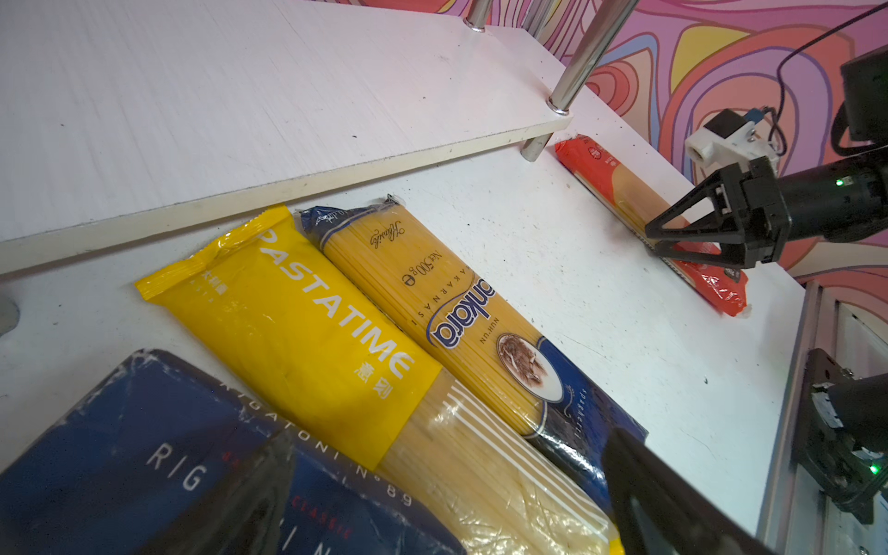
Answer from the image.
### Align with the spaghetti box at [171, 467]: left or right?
Left, I think.

